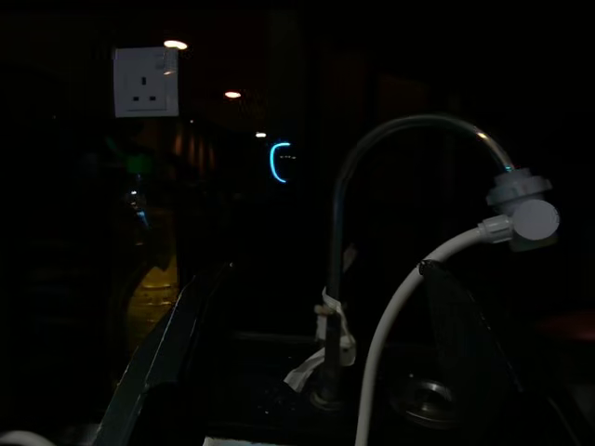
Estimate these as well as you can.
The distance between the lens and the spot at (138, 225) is 0.407 m.
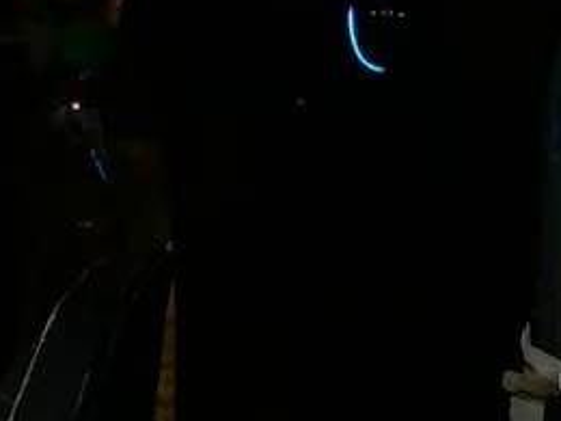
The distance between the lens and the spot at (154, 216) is 0.424 m.
